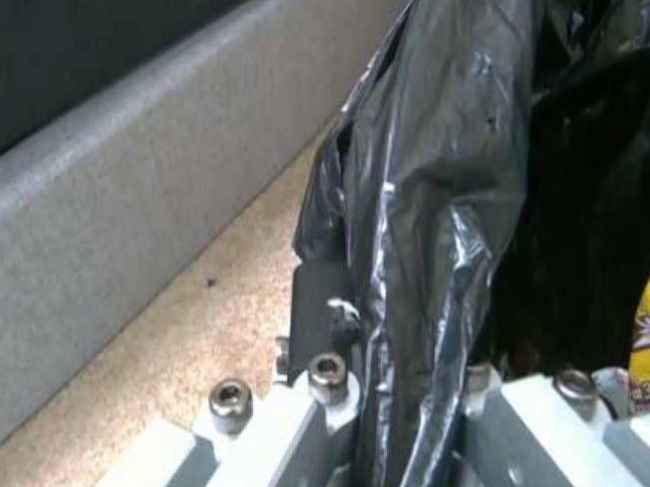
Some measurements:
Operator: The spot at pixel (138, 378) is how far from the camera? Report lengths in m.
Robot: roughly 0.457 metres
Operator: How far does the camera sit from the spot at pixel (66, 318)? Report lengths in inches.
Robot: roughly 16.7 inches
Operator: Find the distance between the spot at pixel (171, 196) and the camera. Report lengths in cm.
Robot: roughly 45.6 centimetres
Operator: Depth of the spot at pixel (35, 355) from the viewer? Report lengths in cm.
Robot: roughly 41.4 centimetres
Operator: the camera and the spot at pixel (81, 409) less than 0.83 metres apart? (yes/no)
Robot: yes
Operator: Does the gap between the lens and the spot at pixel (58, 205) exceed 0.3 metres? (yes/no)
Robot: yes
